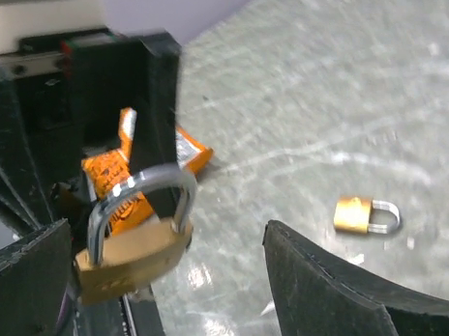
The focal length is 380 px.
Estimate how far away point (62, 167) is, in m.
0.24
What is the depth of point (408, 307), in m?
0.07
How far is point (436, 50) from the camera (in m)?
0.45
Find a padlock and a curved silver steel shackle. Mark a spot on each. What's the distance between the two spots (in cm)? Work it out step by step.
Padlock: at (353, 210), depth ≈ 37.4 cm
Curved silver steel shackle: at (166, 176), depth ≈ 16.3 cm
Offset in the image plane ≈ 17.9 cm
Depth offset = 37.4 - 16.3 = 21.1 cm
Distance = sqrt(offset in the image plane^2 + depth offset^2) = sqrt(17.9^2 + 21.1^2) = 27.7 cm
